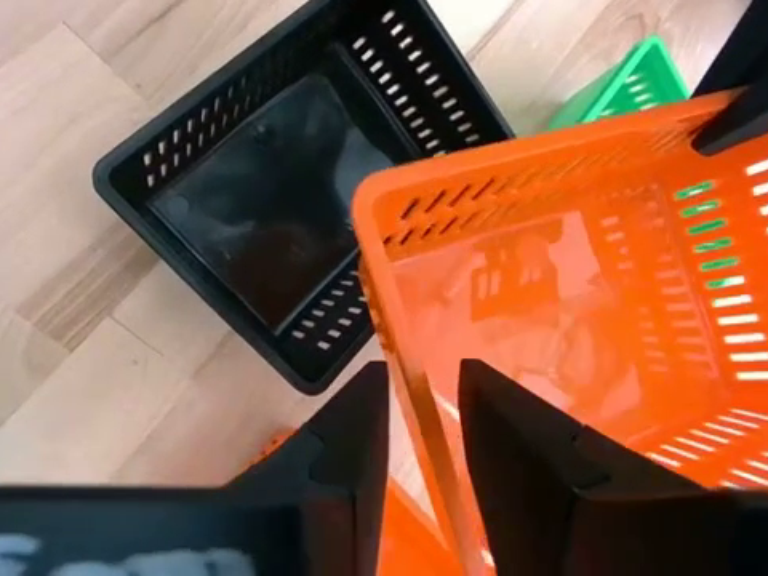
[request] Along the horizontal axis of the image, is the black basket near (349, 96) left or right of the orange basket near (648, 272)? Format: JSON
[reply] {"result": "left"}
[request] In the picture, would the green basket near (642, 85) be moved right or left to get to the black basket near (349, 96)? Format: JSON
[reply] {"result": "left"}
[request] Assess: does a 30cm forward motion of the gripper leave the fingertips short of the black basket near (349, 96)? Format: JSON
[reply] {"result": false}
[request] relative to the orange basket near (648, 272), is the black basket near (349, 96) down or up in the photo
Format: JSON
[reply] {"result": "up"}
